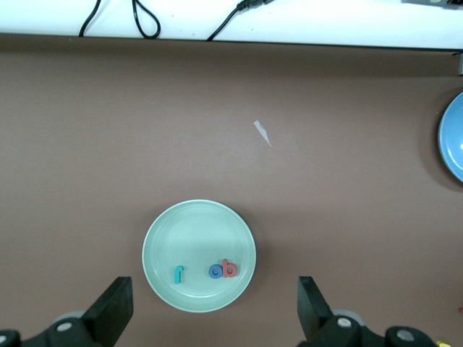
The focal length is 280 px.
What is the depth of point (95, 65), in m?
0.510
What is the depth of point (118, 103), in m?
0.511
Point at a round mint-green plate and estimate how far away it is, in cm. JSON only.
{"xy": [197, 234], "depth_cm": 50.8}
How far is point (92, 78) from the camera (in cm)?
51.1
